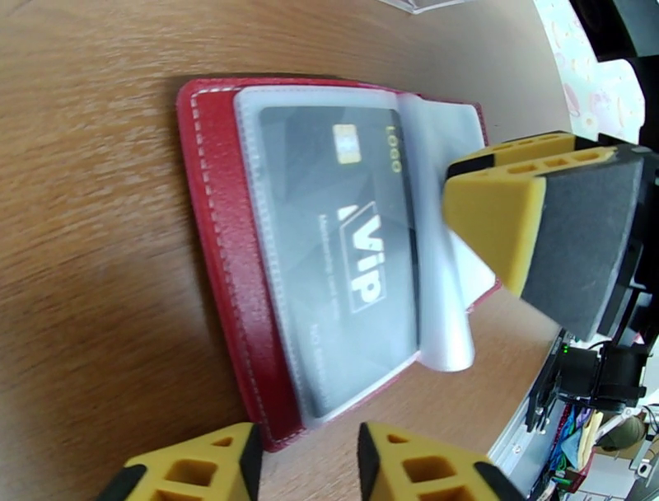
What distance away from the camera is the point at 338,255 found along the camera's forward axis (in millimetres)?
94

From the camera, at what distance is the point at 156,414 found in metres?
0.073

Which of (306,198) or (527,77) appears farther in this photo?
(527,77)

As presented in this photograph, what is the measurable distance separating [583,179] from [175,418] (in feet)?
0.397

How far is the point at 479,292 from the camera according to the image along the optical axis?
0.136 m

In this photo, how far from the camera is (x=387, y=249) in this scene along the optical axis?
107 millimetres

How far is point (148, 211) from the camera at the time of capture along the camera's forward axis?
0.070 m

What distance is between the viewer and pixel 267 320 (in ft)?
0.274

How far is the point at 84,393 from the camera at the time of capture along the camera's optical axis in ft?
0.201

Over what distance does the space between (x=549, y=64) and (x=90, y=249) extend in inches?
20.77

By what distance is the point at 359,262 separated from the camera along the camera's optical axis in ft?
0.326

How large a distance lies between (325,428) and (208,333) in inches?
2.19

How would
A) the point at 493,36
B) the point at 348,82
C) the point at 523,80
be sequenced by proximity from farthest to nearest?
the point at 523,80
the point at 493,36
the point at 348,82

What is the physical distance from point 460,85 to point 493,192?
96 mm

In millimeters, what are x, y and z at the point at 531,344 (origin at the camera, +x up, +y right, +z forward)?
(-73, 189, 251)

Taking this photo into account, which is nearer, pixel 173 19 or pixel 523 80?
pixel 173 19

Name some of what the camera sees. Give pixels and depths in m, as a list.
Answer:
- dark VIP credit card (346, 264): 0.096 m

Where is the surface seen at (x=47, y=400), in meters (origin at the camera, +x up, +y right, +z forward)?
(-0.032, -0.061, 0.055)
